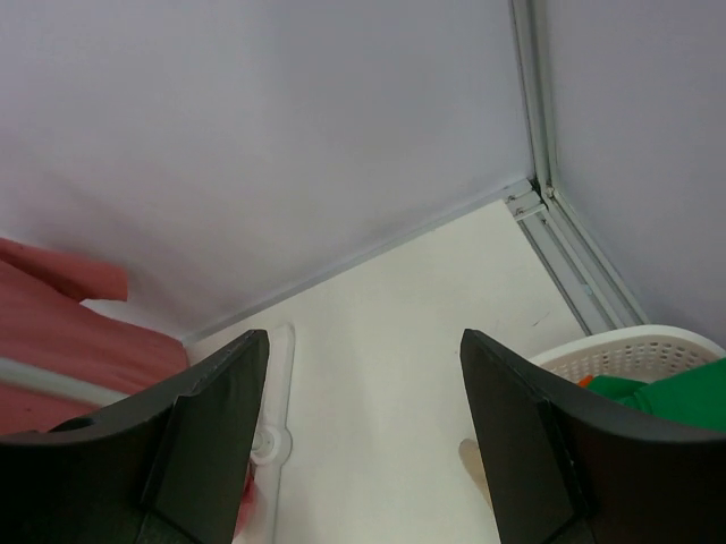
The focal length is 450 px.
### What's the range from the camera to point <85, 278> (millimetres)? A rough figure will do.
about 555 mm

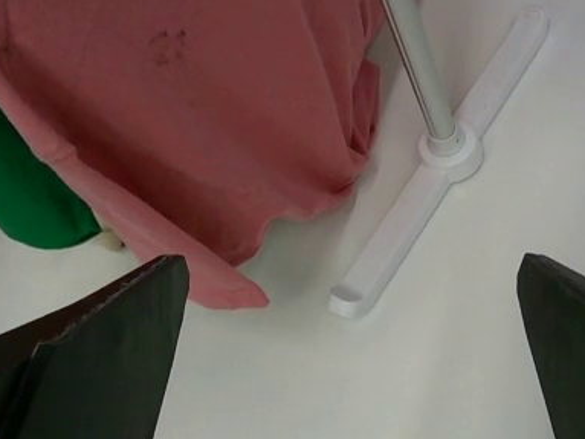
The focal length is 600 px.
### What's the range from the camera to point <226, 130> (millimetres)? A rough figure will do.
about 404 mm

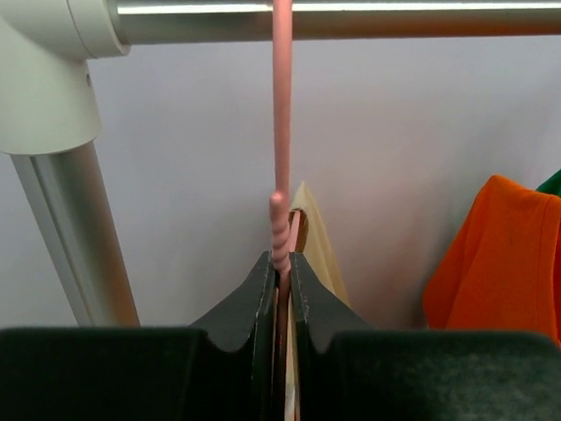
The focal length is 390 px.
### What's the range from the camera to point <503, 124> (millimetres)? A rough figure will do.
about 412 mm

